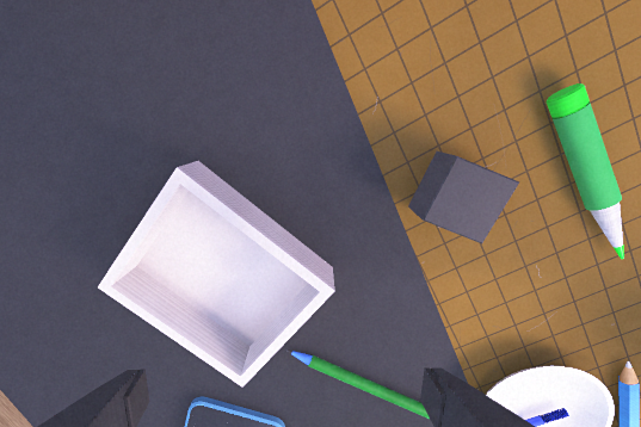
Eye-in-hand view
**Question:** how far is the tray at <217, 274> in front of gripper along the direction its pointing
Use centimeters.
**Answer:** Approx. 9.8 centimetres.

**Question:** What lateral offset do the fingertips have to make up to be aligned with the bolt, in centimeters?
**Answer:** 16.9 centimetres right.

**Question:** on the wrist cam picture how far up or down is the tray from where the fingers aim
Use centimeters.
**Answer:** 0.9 centimetres up.

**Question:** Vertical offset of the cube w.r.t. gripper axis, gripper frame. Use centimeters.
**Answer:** 6.4 centimetres up.

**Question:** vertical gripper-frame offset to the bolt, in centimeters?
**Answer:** 8.1 centimetres down.

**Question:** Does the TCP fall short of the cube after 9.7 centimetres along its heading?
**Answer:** No.

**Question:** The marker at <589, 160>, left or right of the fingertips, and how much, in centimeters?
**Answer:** 14.9 centimetres right.

